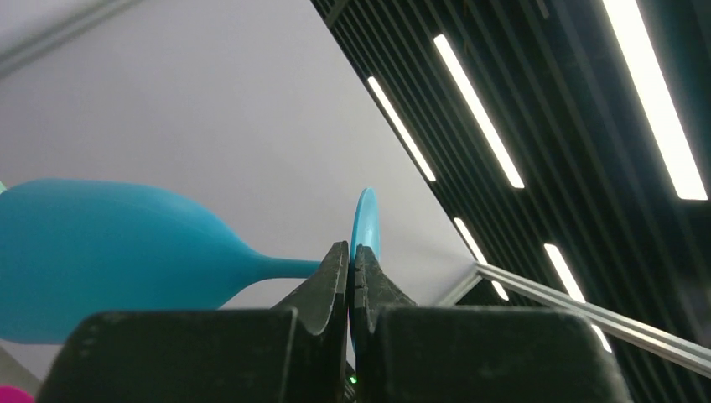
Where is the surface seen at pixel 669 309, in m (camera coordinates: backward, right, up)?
(-2.102, 1.841, -0.627)

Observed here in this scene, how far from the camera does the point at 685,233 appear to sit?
5.787 ft

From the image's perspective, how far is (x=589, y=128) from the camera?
1.810 m

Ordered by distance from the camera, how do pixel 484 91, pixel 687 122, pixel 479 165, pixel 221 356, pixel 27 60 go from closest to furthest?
pixel 221 356 < pixel 27 60 < pixel 687 122 < pixel 484 91 < pixel 479 165

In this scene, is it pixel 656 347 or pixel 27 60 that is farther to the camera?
pixel 27 60

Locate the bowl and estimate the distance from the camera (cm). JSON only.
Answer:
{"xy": [109, 253], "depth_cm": 14.3}

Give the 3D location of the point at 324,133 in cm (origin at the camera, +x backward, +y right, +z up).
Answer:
(-87.4, -7.6, 16.5)

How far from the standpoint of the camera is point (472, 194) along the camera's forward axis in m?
2.899

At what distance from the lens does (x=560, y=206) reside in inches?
90.40

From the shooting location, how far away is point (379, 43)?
2.684m

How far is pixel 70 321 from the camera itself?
0.467ft

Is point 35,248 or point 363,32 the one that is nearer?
point 35,248

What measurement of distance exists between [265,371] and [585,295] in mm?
3112

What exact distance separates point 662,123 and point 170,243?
6.341 feet

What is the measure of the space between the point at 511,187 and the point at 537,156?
1.244 ft

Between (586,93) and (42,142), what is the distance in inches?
81.29

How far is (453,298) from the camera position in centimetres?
102.6

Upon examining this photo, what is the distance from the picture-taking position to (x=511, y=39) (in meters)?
1.786
